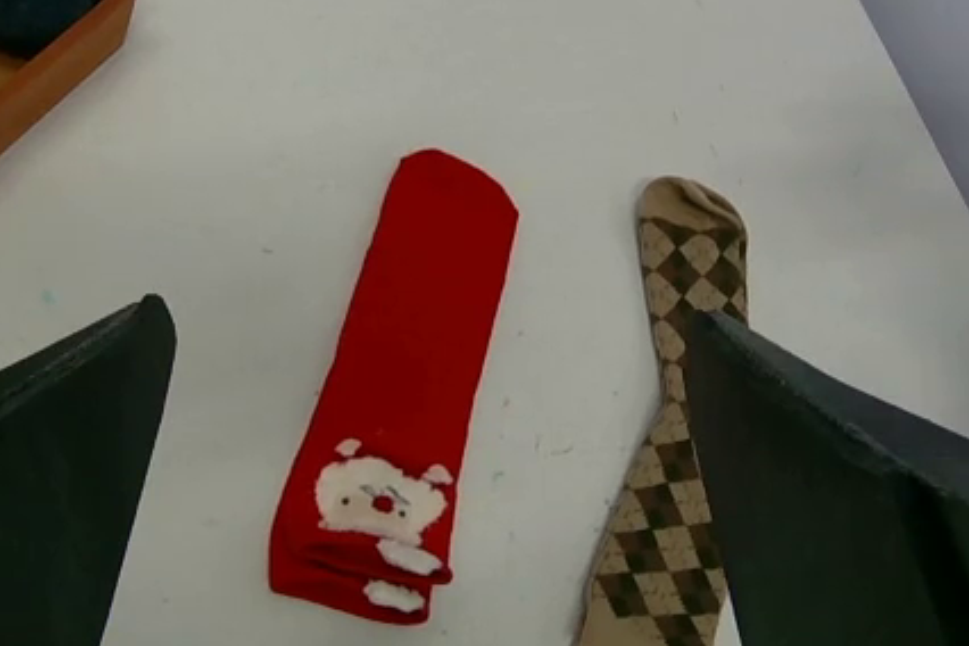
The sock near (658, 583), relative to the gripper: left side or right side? right
